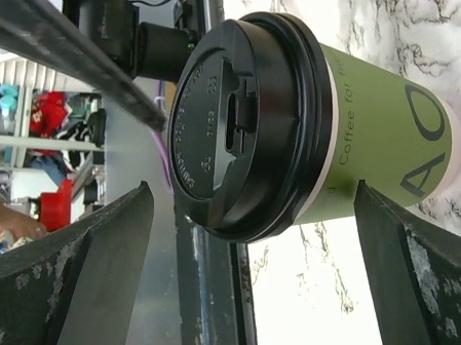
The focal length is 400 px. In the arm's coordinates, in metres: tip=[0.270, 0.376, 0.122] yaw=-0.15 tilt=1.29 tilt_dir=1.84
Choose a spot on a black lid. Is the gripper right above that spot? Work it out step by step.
Black lid: at (250, 125)
Spot straight below the gripper: (253, 196)
Offset right in the picture ≈ 0.025 m
Offset up in the picture ≈ 0.019 m
Picture right, in the arm's axes = (cos(yaw), sin(yaw)) = (cos(-0.15), sin(-0.15)) = (0.989, -0.149)
Picture up, in the arm's axes = (-sin(yaw), cos(yaw)) = (0.149, 0.989)
Move = offset right * picture right + offset up * picture up = 0.025 * (0.989, -0.149) + 0.019 * (0.149, 0.989) = (0.028, 0.015) m
New position = tip + move = (0.270, 0.376) + (0.028, 0.015) = (0.298, 0.391) m
Distance to move = sqrt(0.028^2 + 0.015^2) = 0.032 m
Lined up (within 0.02 m)? 0.032 >= 0.02, so no
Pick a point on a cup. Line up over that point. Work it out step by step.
Cup: at (283, 120)
Spot straight below the gripper: (253, 196)
Offset right in the picture ≈ 0.031 m
Offset up in the picture ≈ 0.021 m
Picture right, in the arm's axes = (cos(yaw), sin(yaw)) = (cos(-0.15), sin(-0.15)) = (0.989, -0.149)
Picture up, in the arm's axes = (-sin(yaw), cos(yaw)) = (0.149, 0.989)
Move = offset right * picture right + offset up * picture up = 0.031 * (0.989, -0.149) + 0.021 * (0.149, 0.989) = (0.034, 0.016) m
New position = tip + move = (0.270, 0.376) + (0.034, 0.016) = (0.304, 0.392) m
Distance to move = sqrt(0.034^2 + 0.016^2) = 0.038 m
Lined up already (within 0.02 m)? 0.038 >= 0.02, so no
